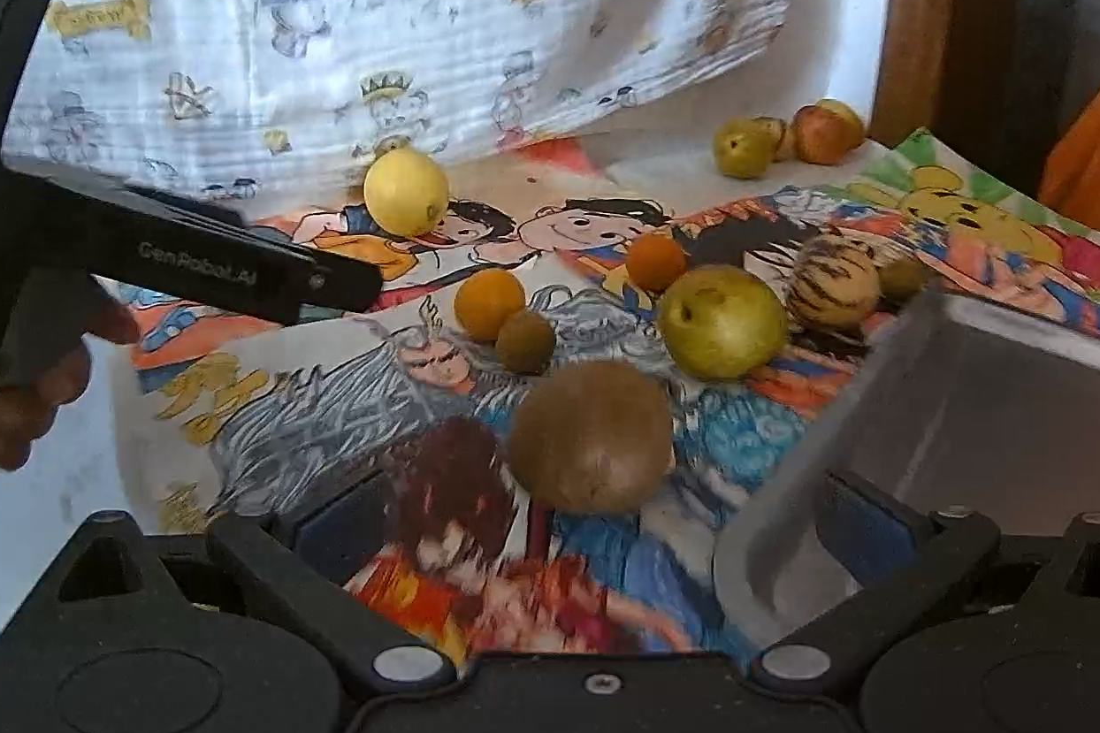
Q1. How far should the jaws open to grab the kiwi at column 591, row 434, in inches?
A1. 2.2

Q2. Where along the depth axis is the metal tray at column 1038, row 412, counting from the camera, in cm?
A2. 28.8

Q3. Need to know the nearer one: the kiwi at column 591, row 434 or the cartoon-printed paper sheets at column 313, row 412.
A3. kiwi

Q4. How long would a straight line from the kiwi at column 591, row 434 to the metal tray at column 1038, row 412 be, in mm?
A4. 243

